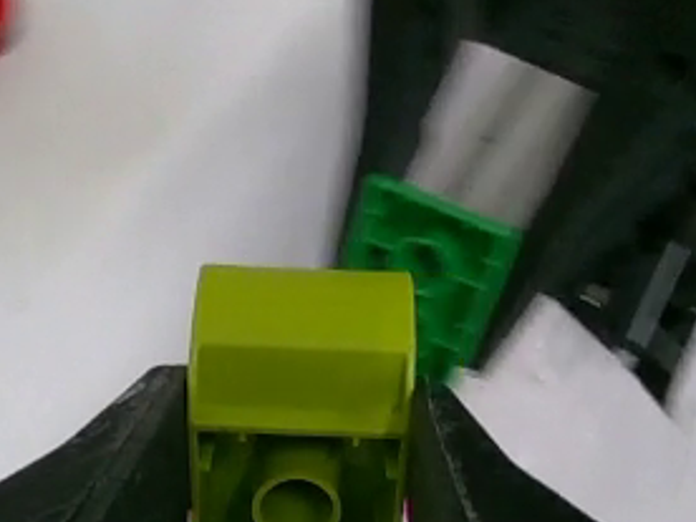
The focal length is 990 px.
Range to the surface at 286,339, in centimeters?
13.8 cm, roughly.

how far apart the surface at 498,245 and the surface at 573,225
(Unit: centimeters)
About 1.6 cm, straight-line.

The surface at 97,450 is how far from the camera, in centimeters?
Somewhere near 10.7 cm.

From this vantage point, how far off is the surface at 445,361, in centimeters?
Approximately 21.9 cm.

Check whether the distance from the camera to the surface at 228,230 exceeds 100 cm.
no

Measured from the camera, is the surface at 573,225 farther than the surface at 210,56?
no

Along the viewing direction, how far away is the surface at 498,245, in centimeters?
Approximately 20.7 cm.

